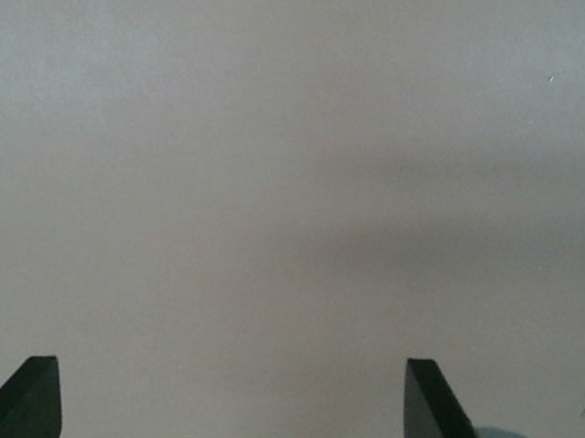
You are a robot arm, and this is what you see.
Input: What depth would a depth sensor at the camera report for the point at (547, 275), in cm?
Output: 66.5 centimetres
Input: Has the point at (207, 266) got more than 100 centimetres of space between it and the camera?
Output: No
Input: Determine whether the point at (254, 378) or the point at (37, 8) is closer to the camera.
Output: The point at (37, 8)
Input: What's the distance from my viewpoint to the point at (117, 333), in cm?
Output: 64.2 centimetres
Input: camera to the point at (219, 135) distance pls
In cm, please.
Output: 60.8 centimetres
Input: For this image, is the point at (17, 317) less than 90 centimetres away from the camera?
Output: Yes
